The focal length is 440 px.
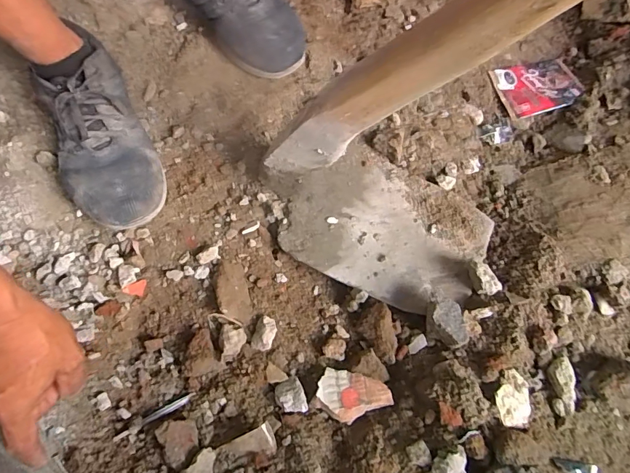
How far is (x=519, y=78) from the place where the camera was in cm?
61.9

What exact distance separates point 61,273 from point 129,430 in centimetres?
19.0

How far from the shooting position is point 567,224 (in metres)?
0.511

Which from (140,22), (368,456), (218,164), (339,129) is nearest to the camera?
(339,129)

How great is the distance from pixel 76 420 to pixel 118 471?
6.9cm

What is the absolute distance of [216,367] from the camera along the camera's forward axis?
0.464 m

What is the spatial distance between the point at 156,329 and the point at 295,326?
0.510 ft

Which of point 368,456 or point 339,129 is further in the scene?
point 368,456

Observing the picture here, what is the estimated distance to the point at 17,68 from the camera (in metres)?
0.582

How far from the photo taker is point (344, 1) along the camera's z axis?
0.663m

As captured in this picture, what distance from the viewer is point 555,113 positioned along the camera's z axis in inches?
23.54

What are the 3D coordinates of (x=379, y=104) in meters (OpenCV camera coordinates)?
(0.045, -0.092, 0.309)

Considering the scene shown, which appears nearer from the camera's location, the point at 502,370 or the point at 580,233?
the point at 502,370

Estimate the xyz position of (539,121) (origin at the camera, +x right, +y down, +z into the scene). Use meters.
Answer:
(0.306, -0.157, 0.604)

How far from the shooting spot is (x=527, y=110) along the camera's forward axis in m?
0.585

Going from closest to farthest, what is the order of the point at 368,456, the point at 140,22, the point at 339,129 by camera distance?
the point at 339,129 → the point at 368,456 → the point at 140,22

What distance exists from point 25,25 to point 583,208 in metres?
0.626

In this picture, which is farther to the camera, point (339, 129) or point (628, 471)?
point (628, 471)

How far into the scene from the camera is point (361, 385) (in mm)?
435

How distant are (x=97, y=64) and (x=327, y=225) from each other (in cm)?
31.1

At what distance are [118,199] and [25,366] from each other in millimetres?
201

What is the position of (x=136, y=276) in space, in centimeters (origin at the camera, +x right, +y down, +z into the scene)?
(-19.7, 4.4, 48.7)

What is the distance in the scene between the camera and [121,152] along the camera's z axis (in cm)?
48.8
